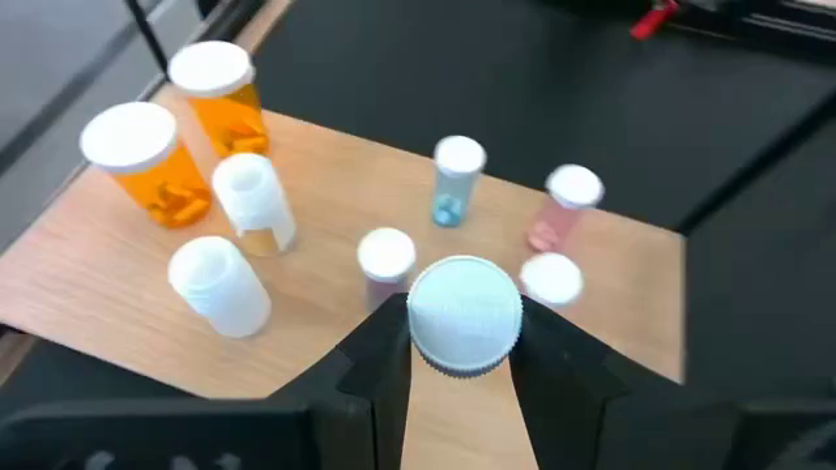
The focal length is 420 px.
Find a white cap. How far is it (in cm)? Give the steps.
Location: (128, 136)
Edge pixels: (80, 137), (176, 137)
Apparent size = 176 − 80 = 96 px
True size ≈ 4.7 cm
Distance = focal length × true size / apparent size = 420 × 4.7 / 96 = 20.6 cm
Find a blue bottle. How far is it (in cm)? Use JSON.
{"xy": [460, 156], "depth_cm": 23.1}
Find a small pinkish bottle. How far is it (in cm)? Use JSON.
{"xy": [572, 183], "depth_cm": 22.8}
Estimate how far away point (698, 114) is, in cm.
41.8
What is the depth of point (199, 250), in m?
0.190
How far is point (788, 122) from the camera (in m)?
0.423
